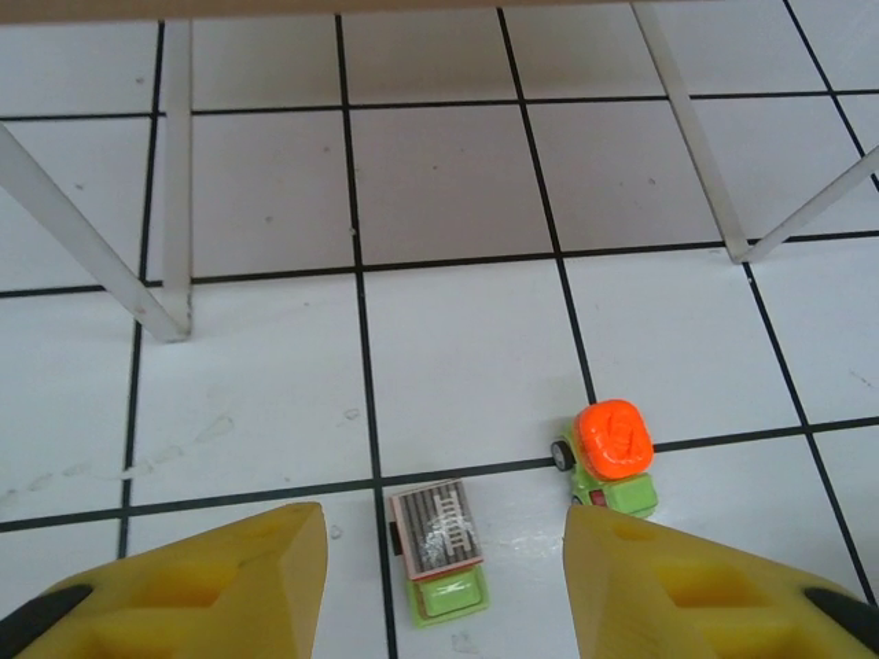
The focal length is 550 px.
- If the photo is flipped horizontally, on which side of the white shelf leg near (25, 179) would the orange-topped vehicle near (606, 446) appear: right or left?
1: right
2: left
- 2
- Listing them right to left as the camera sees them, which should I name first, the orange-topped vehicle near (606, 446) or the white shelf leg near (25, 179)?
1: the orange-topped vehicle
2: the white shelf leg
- 1
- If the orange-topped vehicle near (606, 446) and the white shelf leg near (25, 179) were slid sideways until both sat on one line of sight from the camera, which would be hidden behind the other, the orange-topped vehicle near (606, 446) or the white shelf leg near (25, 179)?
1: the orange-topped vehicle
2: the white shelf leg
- 1
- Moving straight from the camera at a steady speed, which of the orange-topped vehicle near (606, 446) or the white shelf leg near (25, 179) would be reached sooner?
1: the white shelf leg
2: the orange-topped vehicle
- 1
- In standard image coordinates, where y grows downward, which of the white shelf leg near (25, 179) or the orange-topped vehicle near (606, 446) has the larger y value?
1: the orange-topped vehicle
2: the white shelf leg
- 1
